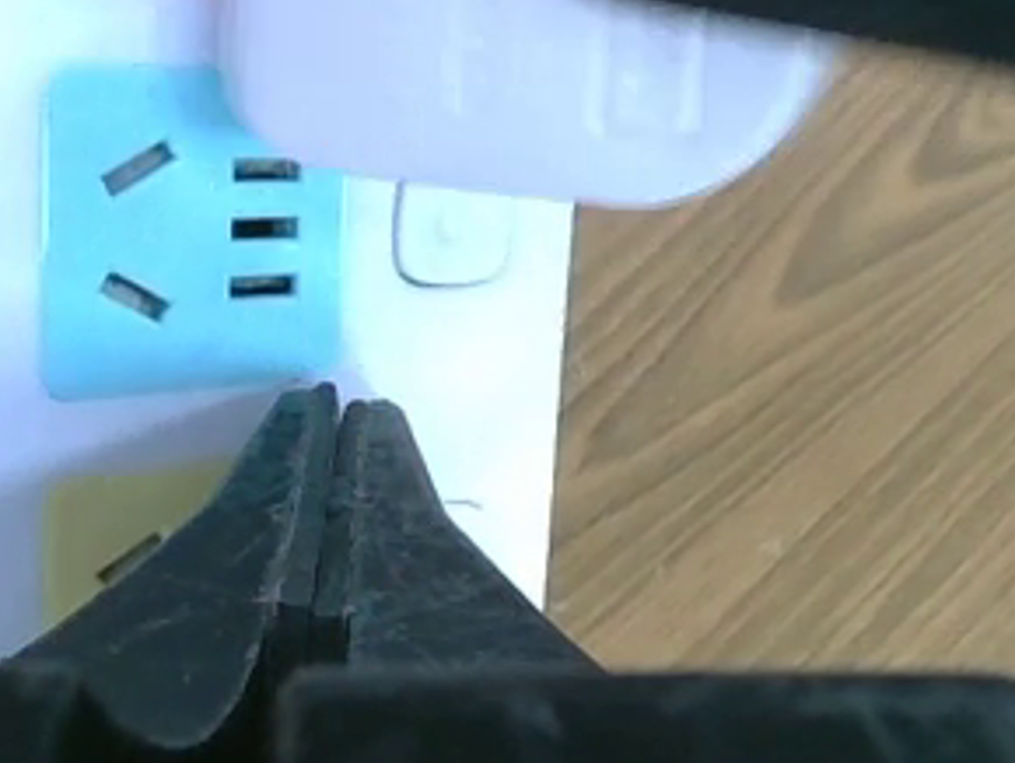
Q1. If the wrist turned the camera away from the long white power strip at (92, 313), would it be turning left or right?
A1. Right.

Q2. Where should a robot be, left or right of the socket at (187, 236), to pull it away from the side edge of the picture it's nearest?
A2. Right.

